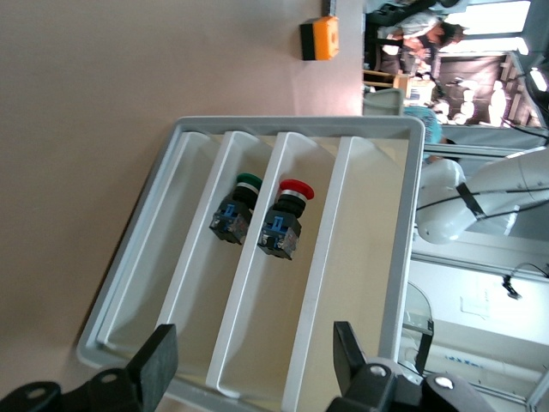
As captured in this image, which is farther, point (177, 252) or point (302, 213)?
point (177, 252)

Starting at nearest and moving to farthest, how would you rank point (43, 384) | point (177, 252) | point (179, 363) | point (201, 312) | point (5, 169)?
1. point (43, 384)
2. point (5, 169)
3. point (179, 363)
4. point (201, 312)
5. point (177, 252)

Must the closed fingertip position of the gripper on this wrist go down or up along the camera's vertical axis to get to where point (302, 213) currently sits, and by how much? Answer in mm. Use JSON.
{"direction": "up", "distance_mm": 59}

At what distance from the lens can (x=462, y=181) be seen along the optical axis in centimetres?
77.3

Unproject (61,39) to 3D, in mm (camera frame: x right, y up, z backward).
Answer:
(-180, 142, -275)

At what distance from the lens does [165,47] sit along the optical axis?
379 millimetres

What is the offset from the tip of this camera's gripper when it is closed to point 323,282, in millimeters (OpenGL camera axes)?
(49, 1, -114)

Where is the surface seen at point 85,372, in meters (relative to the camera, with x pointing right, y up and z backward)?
(-0.199, -0.168, -0.342)

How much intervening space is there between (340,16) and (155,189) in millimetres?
852

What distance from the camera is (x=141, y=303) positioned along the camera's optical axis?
36.3 centimetres

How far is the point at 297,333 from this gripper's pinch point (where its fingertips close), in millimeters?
109

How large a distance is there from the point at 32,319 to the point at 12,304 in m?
0.03

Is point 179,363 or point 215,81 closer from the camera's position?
point 179,363

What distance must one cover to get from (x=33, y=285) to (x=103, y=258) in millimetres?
69

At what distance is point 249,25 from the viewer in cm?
53.5

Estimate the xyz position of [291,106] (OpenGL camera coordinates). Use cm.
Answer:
(3.1, 22.9, -74.0)

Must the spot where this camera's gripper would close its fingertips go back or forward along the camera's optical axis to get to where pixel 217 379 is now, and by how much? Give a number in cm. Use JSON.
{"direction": "forward", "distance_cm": 10.8}

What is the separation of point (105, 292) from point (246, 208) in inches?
6.64

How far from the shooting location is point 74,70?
11.37 inches

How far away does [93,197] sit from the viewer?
323 mm

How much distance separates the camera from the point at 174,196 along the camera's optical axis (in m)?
0.39

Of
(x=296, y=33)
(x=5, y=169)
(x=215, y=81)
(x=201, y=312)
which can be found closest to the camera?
(x=5, y=169)

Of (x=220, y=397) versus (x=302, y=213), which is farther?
(x=302, y=213)

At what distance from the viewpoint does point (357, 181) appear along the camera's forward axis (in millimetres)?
328

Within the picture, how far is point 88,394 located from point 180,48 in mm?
396

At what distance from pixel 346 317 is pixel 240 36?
45.0 centimetres

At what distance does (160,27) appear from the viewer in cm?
37.0
